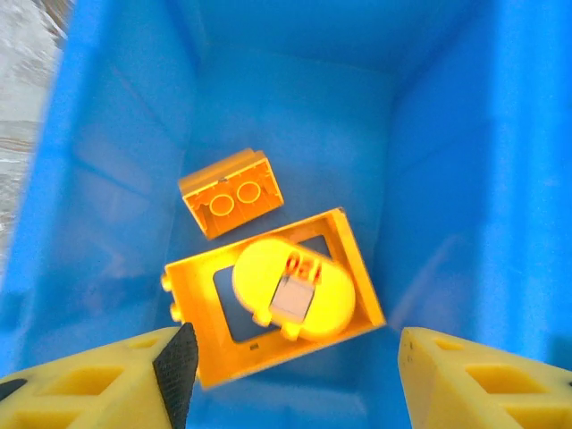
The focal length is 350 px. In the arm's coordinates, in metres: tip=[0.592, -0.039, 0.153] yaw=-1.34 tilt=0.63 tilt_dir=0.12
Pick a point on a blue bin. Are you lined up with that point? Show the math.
Blue bin: at (414, 115)
Going straight down, the gripper lands at: (282, 316)
Error right in the picture ≈ 0.068 m
Error up in the picture ≈ 0.103 m
Picture right, in the arm's axes = (cos(yaw), sin(yaw)) = (cos(-1.34), sin(-1.34)) = (0.229, -0.973)
Picture up, in the arm's axes = (-sin(yaw), cos(yaw)) = (0.973, 0.229)
Move = error right × picture right + error up × picture up = 0.068 × (0.229, -0.973) + 0.103 × (0.973, 0.229) = (0.116, -0.043) m
Goal = tip + move = (0.592, -0.039) + (0.116, -0.043) = (0.708, -0.082) m
Distance to move = √(0.116² + (-0.043)²) = 0.124 m
Lined up (within 0.02 m)? 0.124 ≥ 0.02, so no
